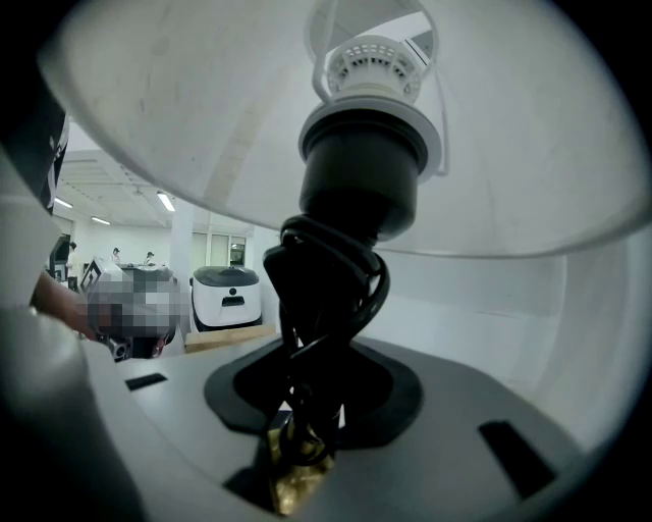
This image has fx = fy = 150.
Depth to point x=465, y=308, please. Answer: 13.8 in
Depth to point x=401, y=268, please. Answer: 20.2 in
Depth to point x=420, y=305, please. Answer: 17.9 in
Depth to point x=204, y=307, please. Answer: 33.5 in
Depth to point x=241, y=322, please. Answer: 38.8 in
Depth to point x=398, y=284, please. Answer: 20.4 in
